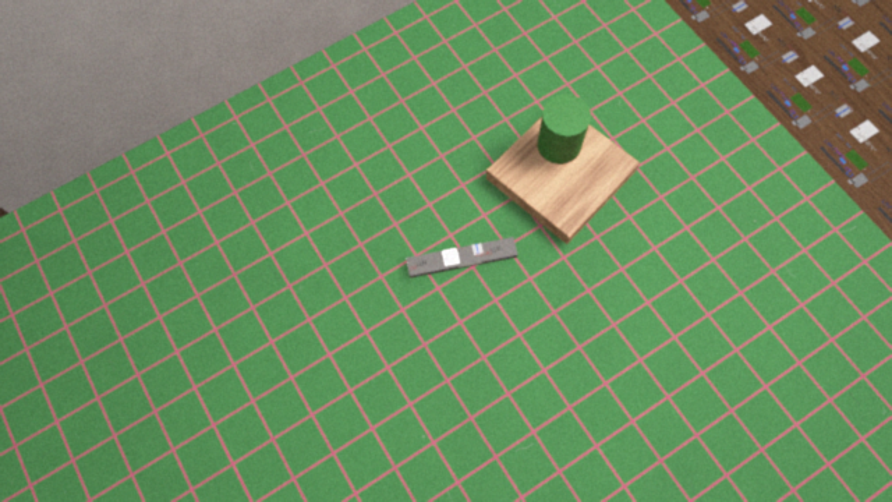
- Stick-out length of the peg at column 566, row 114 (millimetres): 44
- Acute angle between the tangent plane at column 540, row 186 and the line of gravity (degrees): 90
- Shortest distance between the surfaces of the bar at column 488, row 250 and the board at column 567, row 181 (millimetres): 25
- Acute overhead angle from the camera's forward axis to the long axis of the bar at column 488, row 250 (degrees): 82
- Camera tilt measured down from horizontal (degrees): 69
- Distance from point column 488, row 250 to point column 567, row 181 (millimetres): 82
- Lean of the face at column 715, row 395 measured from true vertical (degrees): 90
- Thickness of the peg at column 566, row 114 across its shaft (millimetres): 35
